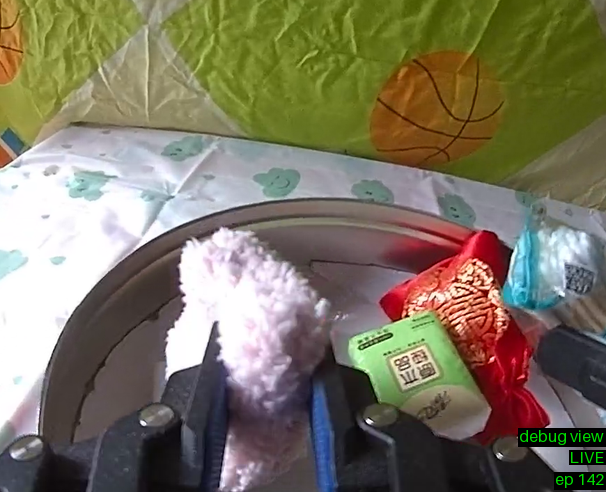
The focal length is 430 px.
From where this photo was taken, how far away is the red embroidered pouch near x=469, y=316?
8.4 inches
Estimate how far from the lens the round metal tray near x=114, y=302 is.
7.2 inches
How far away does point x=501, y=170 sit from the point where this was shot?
18.6 inches
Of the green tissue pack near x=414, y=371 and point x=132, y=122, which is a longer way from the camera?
Point x=132, y=122
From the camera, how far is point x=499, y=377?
7.6 inches
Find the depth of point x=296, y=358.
3.7 inches
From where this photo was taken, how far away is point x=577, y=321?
4.6 inches
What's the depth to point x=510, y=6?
13.4 inches
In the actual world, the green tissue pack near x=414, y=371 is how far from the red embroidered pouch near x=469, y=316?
1.9 inches
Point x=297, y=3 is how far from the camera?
14.3 inches
